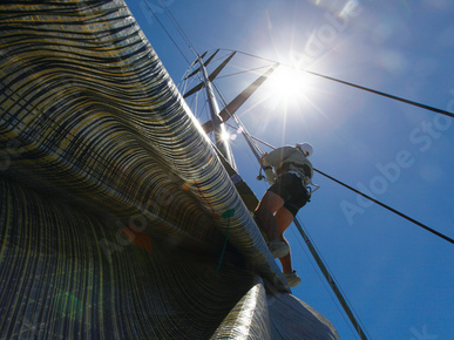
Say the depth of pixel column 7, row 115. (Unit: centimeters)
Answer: approximately 127.4 centimeters
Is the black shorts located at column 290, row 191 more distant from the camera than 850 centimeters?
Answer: no
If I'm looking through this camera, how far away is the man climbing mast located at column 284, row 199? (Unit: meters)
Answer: approximately 3.371 meters
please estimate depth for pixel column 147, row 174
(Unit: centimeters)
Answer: approximately 166.8 centimeters
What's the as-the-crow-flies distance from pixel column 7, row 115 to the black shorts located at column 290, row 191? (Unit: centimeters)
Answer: approximately 286.3 centimeters
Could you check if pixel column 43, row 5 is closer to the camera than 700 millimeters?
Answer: no
